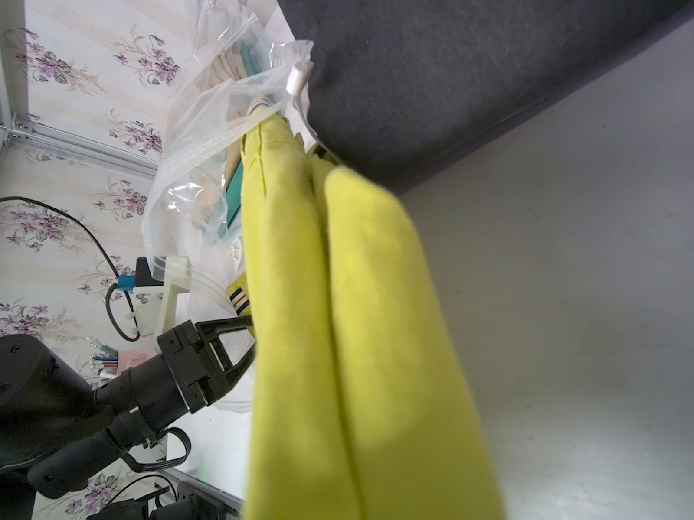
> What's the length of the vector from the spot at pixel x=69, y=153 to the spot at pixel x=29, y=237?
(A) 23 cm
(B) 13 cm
(A)
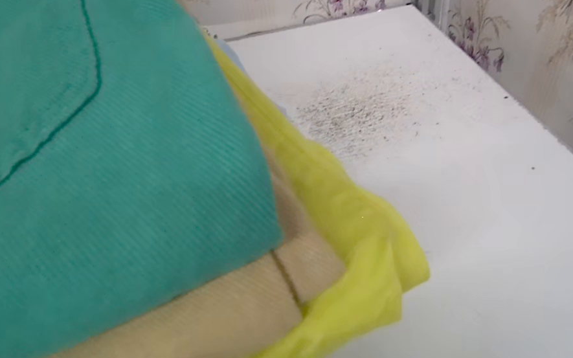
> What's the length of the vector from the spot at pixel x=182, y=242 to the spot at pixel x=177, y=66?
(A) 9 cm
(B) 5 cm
(B)
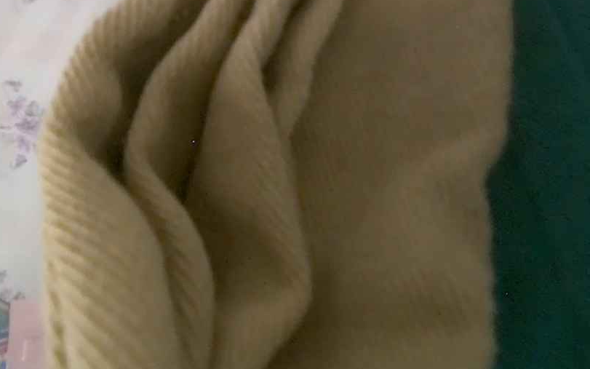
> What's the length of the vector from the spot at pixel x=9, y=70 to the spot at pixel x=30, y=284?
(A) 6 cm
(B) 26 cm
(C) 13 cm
(B)
